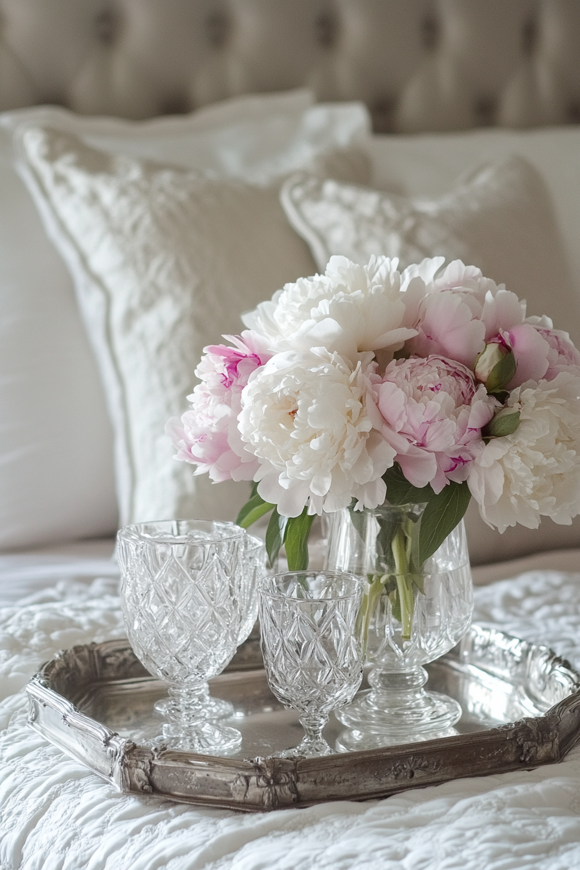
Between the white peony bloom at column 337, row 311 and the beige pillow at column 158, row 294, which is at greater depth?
the beige pillow
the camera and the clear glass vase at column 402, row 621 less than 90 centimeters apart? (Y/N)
N
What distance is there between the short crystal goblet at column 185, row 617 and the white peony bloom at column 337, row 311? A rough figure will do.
30 centimeters
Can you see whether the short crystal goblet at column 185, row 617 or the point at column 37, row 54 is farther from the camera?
the point at column 37, row 54
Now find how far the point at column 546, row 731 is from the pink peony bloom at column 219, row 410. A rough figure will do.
37 centimeters
